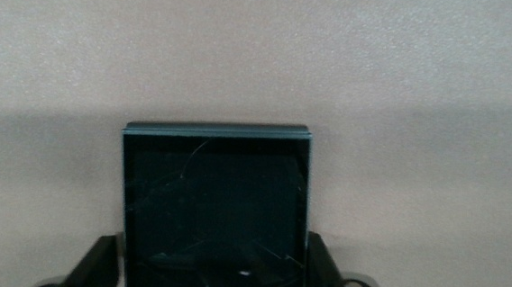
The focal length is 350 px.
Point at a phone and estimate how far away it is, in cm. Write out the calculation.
Location: (217, 192)
Endpoints: (124, 225), (306, 229)
Size in the image = √((306 - 124)² + (229 - 225)²) = 182 px
True size ≈ 6.9 cm
Depth = focal length · true size / size in the image = 350 · 6.9 / 182 = 13.3 cm
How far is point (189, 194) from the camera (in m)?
0.132
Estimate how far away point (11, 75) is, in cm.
14.6
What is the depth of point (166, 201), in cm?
13.2
